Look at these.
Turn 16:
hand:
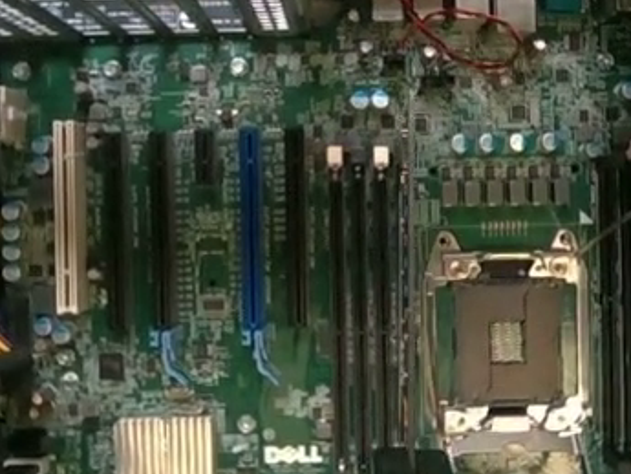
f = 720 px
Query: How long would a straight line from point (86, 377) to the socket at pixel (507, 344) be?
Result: 7.7in
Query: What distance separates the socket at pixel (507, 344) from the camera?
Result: 13.2in
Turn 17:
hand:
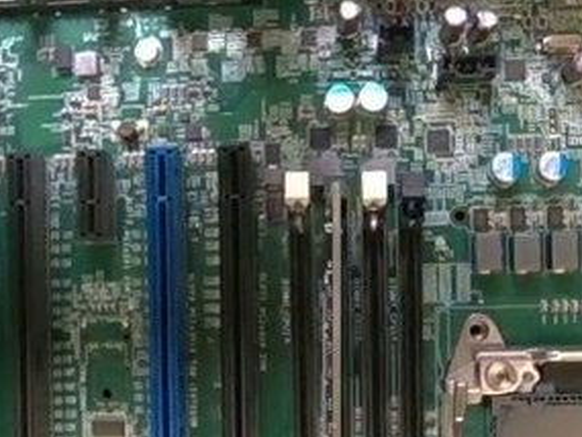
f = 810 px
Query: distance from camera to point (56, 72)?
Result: 9.5in
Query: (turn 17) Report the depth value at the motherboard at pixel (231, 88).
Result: 9.4in
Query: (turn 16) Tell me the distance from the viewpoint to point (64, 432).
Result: 13.5in
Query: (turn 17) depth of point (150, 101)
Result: 9.5in
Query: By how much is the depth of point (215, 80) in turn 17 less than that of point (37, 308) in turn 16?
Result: 3.9in
